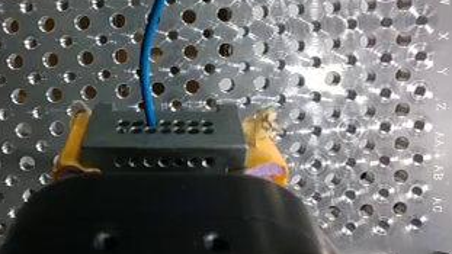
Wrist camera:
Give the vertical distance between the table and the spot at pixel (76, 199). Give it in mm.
About 175 mm
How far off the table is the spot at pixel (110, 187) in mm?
About 172 mm
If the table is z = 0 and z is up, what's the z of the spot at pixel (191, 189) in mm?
About 174 mm
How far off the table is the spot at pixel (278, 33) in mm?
About 0 mm
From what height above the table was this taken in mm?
About 255 mm
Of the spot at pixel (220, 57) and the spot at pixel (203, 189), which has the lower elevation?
The spot at pixel (220, 57)
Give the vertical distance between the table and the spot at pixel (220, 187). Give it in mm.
About 173 mm
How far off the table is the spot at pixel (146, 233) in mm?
About 184 mm
